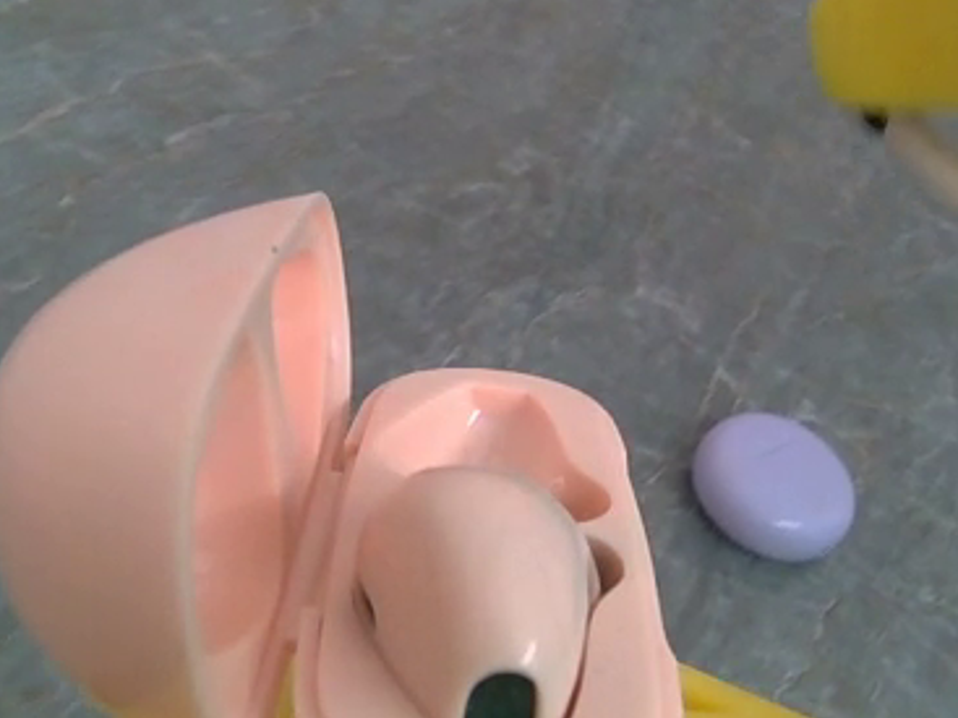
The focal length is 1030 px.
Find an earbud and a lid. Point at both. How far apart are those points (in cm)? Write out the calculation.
Earbud: at (476, 567), depth ≈ 5.5 cm
Lid: at (163, 411), depth ≈ 5.8 cm
Gap across the image ≈ 1.9 cm
Depth gap = 5.8 - 5.5 = 0.3 cm
Total distance = sqrt(gap across the image^2 + depth gap^2) = sqrt(1.9^2 + 0.3^2) = 1.9 cm
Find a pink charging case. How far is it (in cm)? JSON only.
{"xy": [186, 497], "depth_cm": 5.6}
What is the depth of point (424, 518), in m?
0.059
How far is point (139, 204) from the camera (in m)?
0.349
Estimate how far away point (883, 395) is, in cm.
37.9
